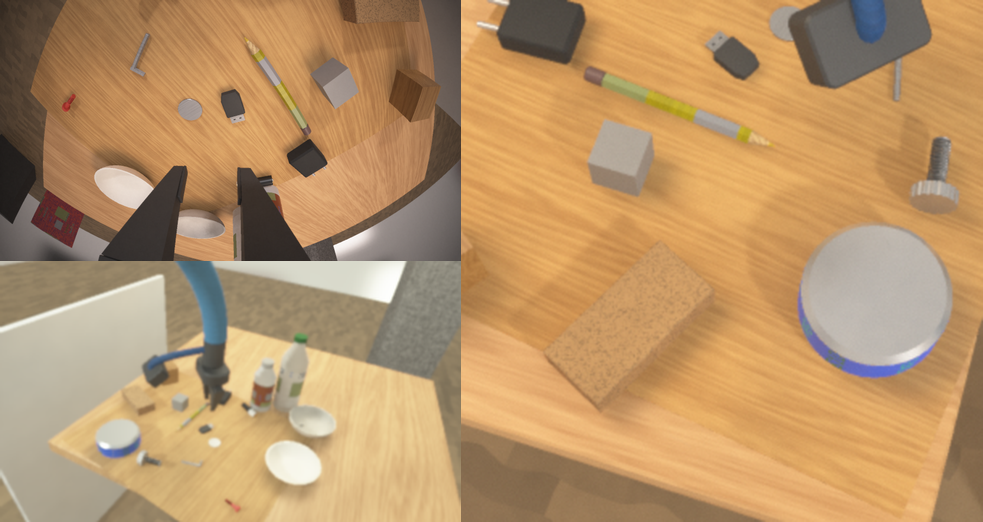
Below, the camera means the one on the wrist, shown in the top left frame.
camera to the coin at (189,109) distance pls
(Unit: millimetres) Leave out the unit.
189
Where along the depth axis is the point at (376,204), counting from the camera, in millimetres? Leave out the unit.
376
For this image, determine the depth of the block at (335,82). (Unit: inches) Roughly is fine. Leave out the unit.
6
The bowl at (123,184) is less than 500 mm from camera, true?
yes
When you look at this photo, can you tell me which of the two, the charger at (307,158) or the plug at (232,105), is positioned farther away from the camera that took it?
charger
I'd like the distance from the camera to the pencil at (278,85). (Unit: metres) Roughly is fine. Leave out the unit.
0.17
